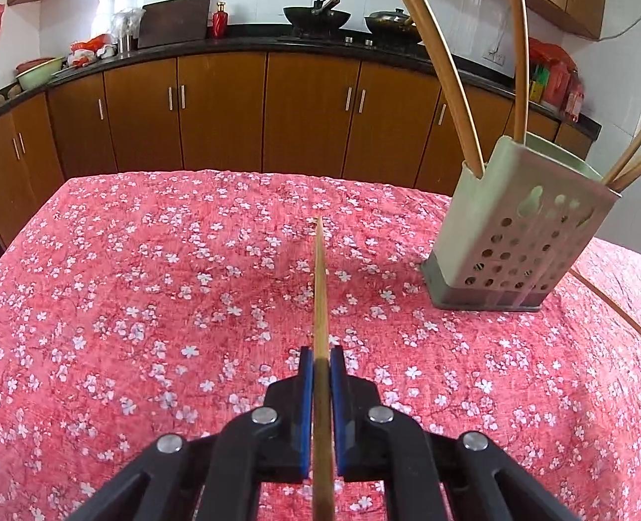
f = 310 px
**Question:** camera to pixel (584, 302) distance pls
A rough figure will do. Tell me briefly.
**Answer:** The scene depth at pixel (584, 302) is 267 mm.

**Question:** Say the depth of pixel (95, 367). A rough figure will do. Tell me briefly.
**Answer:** Pixel (95, 367) appears at a camera distance of 154 mm.

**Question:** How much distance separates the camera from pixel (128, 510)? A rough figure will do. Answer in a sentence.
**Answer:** From the viewpoint of this photo, pixel (128, 510) is 40 mm away.

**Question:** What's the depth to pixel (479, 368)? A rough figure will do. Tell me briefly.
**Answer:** Pixel (479, 368) lies at roughly 193 mm from the camera.

